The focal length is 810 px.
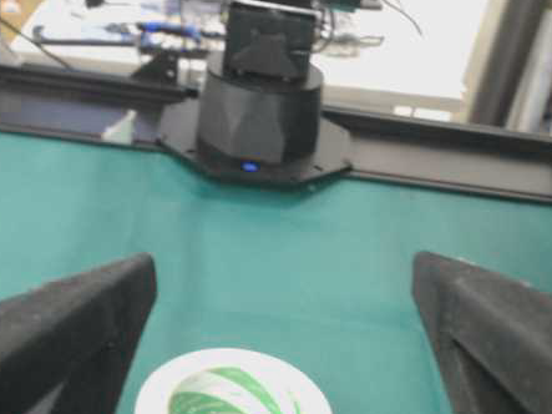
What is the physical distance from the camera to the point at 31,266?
2.011 feet

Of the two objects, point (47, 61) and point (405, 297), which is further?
point (47, 61)

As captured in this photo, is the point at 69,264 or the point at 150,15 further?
the point at 150,15

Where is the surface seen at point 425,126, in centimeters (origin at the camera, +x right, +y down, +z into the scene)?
(17.6, -9.4, 95.6)

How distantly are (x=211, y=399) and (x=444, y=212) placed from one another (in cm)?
40.1

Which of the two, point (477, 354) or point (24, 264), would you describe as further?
point (24, 264)

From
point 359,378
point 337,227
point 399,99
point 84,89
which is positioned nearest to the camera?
point 359,378

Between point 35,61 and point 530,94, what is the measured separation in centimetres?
250.1

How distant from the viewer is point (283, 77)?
0.791 m

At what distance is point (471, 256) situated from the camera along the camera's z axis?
728 millimetres

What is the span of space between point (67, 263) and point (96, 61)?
616 mm

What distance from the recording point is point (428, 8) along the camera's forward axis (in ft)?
10.183

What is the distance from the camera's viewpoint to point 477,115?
325.6cm

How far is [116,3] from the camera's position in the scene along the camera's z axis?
1453 mm

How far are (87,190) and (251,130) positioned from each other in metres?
0.162

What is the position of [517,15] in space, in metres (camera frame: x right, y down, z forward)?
(0.900, -0.712, 3.031)

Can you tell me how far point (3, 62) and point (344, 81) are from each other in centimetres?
51.0

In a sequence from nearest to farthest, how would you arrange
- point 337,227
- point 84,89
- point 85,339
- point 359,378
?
point 85,339 → point 359,378 → point 337,227 → point 84,89

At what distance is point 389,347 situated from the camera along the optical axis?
58.9cm

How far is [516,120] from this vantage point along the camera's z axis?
3269 mm

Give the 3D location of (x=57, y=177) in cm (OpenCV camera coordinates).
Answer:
(-19.6, -2.6, 73.8)

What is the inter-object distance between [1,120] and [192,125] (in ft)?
0.614

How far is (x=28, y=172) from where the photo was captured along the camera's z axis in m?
0.739
